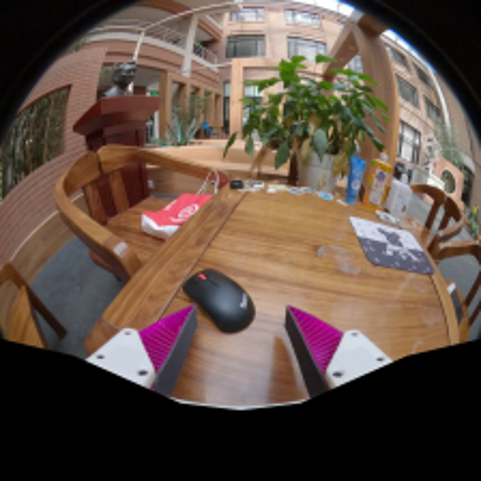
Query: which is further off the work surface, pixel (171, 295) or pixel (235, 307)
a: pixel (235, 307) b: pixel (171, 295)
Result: a
